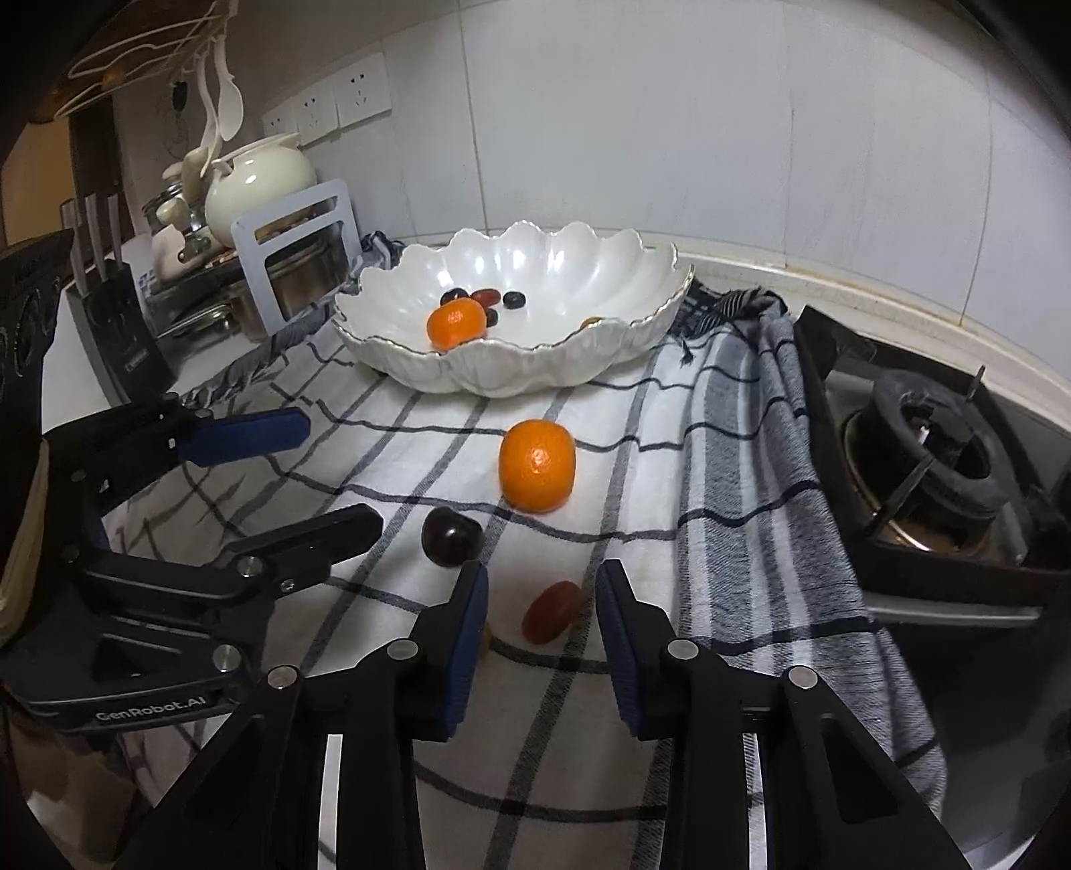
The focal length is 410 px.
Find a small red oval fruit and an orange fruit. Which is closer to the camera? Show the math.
Small red oval fruit: pixel (559, 602), depth ≈ 15.9 cm
Orange fruit: pixel (537, 454), depth ≈ 18.6 cm
Comparison: 15.9 < 18.6
Closer to the camera: small red oval fruit
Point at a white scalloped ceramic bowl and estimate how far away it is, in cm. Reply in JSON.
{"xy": [574, 276], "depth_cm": 38.7}
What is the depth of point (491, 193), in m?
0.402
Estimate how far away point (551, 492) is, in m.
0.187
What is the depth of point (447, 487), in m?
0.226
